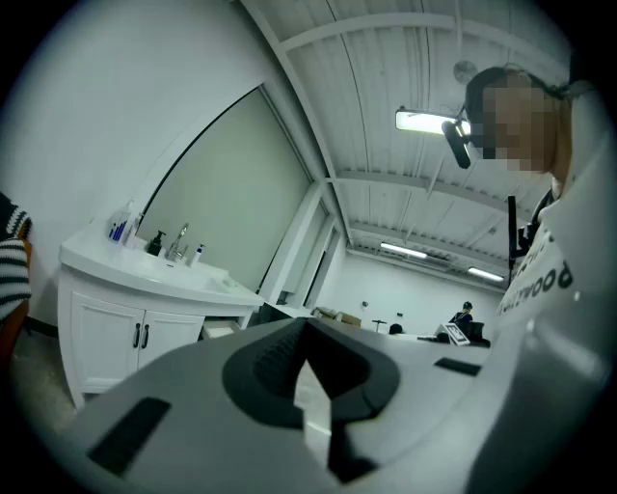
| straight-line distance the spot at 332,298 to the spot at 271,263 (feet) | 10.3 |
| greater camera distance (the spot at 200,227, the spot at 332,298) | spot at 332,298 |
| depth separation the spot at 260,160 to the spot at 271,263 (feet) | 2.0 |
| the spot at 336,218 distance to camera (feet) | 10.3 |
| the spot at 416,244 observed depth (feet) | 9.4 |
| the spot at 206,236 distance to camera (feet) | 3.5 |
